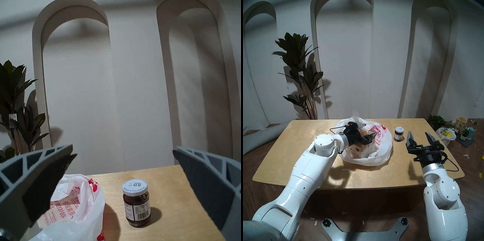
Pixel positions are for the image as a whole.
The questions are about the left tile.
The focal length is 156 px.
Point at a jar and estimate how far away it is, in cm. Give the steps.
Pixel: (135, 204)
Edge pixels: (133, 179), (140, 227)
Size in pixels = sqrt((140 - 133)^2 + (227 - 179)^2) = 49 px
Physical size ≈ 10.5 cm
Depth = focal length * physical size / size in pixels = 156 * 10.5 / 49 = 33.4 cm
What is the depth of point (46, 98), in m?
1.699
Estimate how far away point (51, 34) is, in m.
1.699
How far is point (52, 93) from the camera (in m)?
1.700
